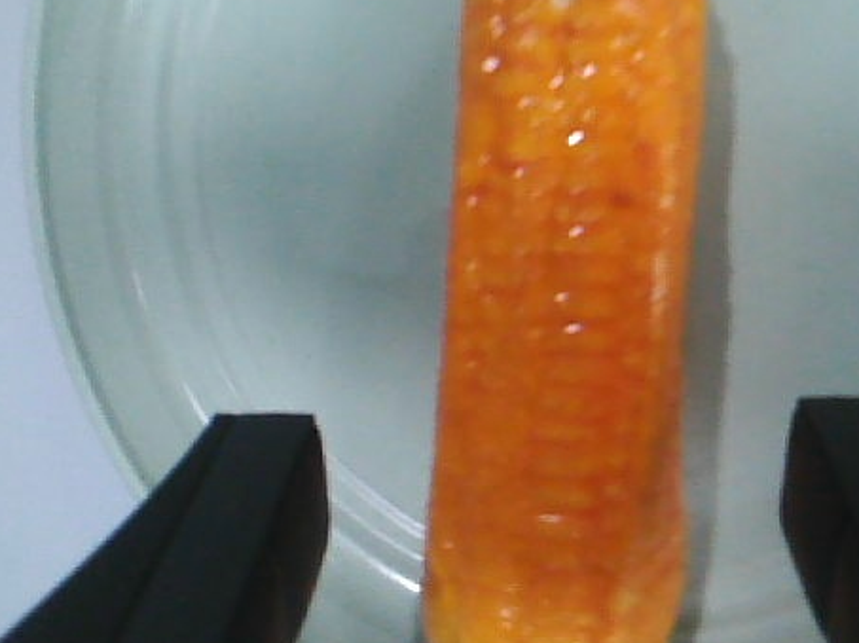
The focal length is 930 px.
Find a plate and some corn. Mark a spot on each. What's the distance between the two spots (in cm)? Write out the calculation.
Plate: pixel (217, 131), depth ≈ 19.0 cm
Corn: pixel (567, 262), depth ≈ 13.2 cm
Difference across the image ≈ 7.3 cm
Depth difference = 19.0 − 13.2 = 5.8 cm
Total distance = √(difference across the image² + depth difference²) = √(7.3² + 5.8²) = 9.3 cm
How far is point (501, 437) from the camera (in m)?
0.134
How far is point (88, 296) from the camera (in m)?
0.183
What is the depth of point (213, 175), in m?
0.191
